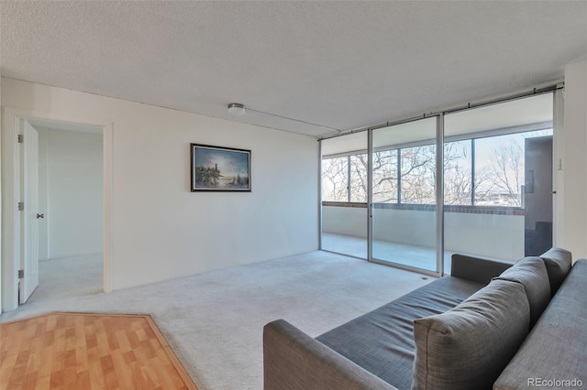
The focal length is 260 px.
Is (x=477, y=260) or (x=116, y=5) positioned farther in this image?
(x=477, y=260)

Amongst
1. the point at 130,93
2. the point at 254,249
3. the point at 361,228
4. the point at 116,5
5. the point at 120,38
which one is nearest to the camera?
the point at 116,5

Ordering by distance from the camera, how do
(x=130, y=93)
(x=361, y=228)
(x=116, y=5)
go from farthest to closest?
(x=361, y=228) → (x=130, y=93) → (x=116, y=5)

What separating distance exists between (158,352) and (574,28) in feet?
12.5

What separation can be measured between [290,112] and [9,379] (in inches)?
143

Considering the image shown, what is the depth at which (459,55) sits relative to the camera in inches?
86.8

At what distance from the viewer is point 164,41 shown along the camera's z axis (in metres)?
2.00

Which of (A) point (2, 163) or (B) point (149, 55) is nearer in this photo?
(B) point (149, 55)

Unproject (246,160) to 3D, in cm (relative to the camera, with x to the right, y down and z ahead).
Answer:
(-78, -57, 436)

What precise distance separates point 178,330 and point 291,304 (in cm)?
111

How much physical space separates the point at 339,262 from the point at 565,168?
9.91ft

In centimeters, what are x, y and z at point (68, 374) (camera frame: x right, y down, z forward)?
(-147, 118, 171)

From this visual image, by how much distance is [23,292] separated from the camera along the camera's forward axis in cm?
281

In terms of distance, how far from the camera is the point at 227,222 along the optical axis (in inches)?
165

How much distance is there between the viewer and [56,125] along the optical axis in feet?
14.0

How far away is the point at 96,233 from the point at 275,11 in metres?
5.40

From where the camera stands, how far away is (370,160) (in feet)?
15.0

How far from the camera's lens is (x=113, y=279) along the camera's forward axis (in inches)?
125

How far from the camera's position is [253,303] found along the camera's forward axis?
284 centimetres

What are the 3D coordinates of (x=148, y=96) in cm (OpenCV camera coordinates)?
(-175, -119, 316)

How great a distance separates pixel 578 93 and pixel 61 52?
444 centimetres

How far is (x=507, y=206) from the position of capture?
335 cm

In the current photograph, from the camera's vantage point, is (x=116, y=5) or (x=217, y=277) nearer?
(x=116, y=5)
